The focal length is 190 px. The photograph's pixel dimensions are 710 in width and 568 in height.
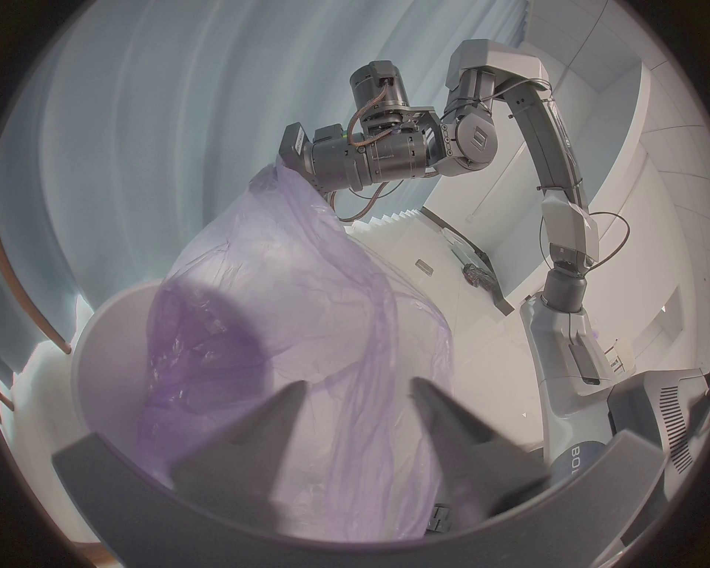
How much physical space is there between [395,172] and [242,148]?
11.97 inches

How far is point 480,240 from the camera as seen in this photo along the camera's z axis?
6.824 ft

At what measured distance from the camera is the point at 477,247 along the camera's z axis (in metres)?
2.13

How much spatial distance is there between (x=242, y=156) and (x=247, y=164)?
2.0cm

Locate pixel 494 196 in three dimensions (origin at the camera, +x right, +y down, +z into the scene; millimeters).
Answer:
(1599, -1014, 1777)

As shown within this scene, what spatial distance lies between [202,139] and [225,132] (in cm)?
4.7

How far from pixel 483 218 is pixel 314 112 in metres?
2.31

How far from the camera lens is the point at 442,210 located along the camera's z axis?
2.17m

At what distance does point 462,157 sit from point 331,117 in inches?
15.00

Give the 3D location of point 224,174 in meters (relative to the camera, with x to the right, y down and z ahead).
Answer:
(-0.264, -0.225, 0.310)

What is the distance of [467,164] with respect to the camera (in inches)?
7.18

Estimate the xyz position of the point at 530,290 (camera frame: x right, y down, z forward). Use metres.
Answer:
(1.282, 0.041, 1.097)

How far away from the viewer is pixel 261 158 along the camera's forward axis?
0.32 meters

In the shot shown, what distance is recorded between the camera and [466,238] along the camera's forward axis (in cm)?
216.0

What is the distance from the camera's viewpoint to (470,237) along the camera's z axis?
84.05 inches

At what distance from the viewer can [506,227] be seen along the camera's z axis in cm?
184.4

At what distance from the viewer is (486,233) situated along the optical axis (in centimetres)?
200.6
